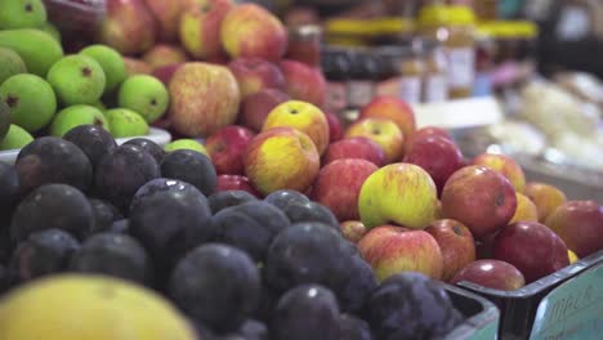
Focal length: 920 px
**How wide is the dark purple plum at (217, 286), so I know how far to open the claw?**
~52 millimeters

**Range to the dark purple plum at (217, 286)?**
~540 millimeters

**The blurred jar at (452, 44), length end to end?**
~150 millimeters

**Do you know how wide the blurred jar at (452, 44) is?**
~82 millimeters

